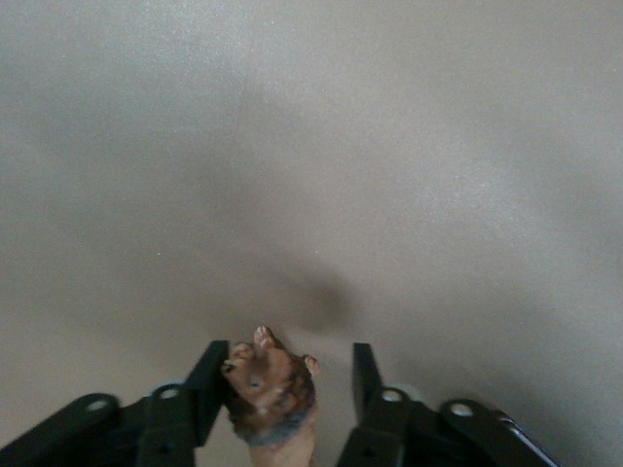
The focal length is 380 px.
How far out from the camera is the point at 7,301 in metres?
0.20

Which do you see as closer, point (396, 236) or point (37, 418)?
point (396, 236)

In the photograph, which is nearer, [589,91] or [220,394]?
[220,394]

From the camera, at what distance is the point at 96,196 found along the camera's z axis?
0.625 ft

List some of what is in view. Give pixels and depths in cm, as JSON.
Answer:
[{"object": "lion statue", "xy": [270, 389], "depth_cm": 13.8}]

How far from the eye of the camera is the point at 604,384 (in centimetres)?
18.9

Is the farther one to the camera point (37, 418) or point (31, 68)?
point (37, 418)

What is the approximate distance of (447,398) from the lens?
19.5 cm

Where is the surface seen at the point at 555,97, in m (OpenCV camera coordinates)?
(0.110, -0.064, 0.171)

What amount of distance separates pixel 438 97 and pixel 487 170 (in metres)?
0.04

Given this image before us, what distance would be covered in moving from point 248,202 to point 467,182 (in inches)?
4.17

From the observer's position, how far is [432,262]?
18.5 cm

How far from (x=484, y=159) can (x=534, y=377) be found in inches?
4.47

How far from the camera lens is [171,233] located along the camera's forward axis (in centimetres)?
19.1

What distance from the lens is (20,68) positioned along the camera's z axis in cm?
18.3

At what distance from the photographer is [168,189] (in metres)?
0.19

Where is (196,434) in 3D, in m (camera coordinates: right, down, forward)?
(-0.038, 0.062, 0.119)
